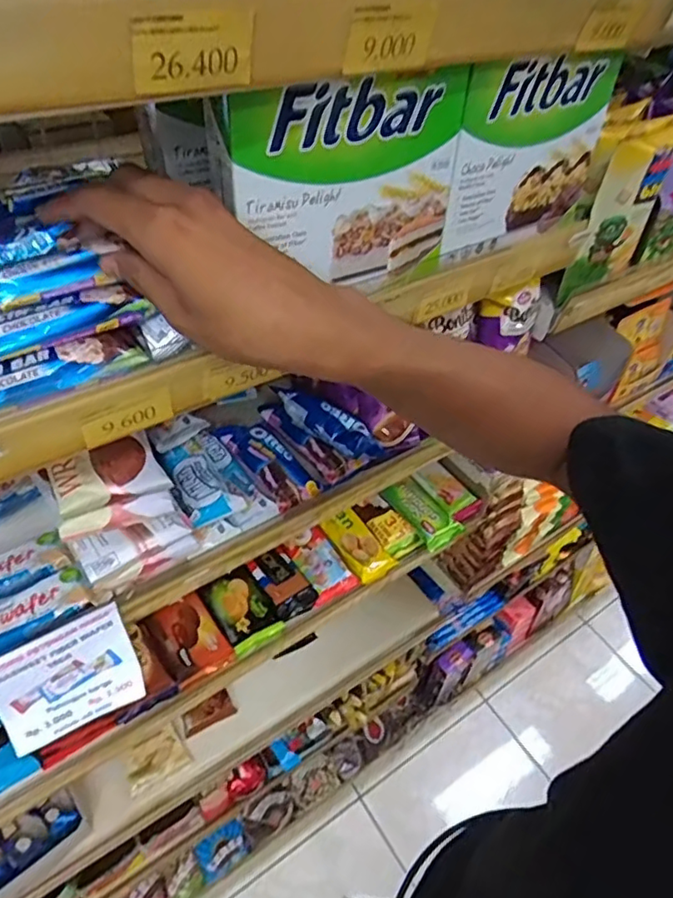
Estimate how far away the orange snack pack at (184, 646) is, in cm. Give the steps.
Edge pixels: (166, 606), (209, 675)
Actual size ≈ 8.7 cm
Apparent size = √((209 − 166)² + (675 − 606)²) = 81 px
Focal length ≈ 600 px
Depth = focal length × actual size ÷ apparent size = 600 × 8.7 ÷ 81 = 64.4 cm
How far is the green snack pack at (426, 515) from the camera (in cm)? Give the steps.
Edge pixels: (396, 483), (449, 544)
Actual size ≈ 10.2 cm
Apparent size = √((449 − 396)² + (544 − 483)²) = 81 px
Depth = focal length × actual size ÷ apparent size = 600 × 10.2 ÷ 81 = 75.6 cm
